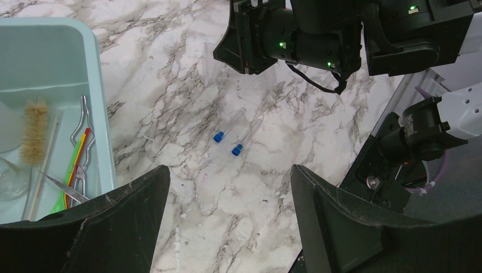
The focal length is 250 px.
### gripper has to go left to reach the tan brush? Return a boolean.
true

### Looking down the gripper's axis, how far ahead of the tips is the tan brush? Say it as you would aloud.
twelve centimetres

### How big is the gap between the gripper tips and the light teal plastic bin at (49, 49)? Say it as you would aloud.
thirty centimetres

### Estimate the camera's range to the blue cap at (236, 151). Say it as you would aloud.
forty-one centimetres

